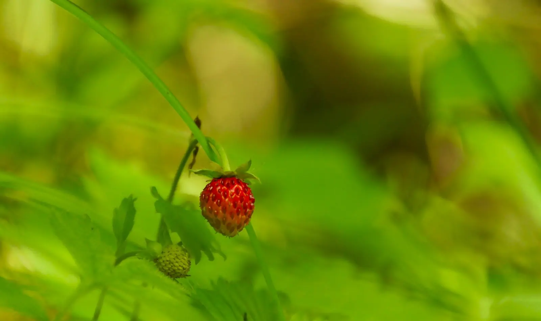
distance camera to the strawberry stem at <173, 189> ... 5 in.
